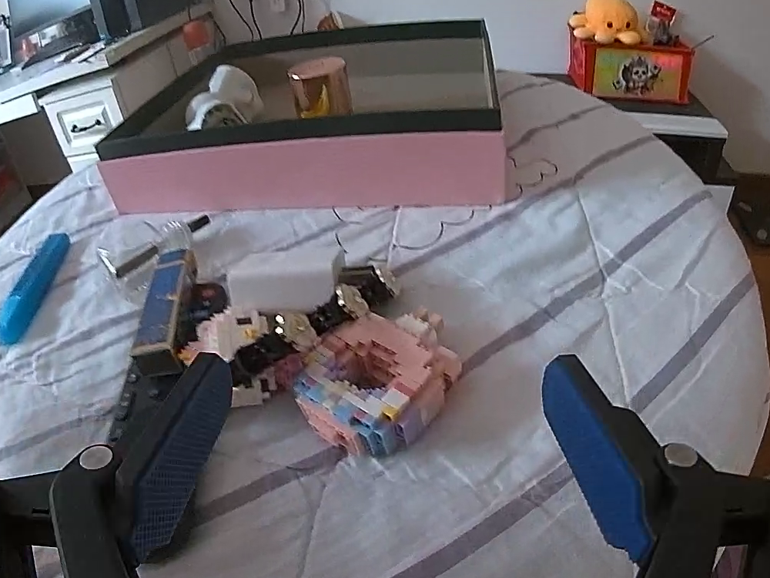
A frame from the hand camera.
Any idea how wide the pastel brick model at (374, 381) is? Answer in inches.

2.3 inches

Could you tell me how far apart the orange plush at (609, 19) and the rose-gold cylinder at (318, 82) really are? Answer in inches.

39.2 inches

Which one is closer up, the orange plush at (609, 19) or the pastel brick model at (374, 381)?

the pastel brick model

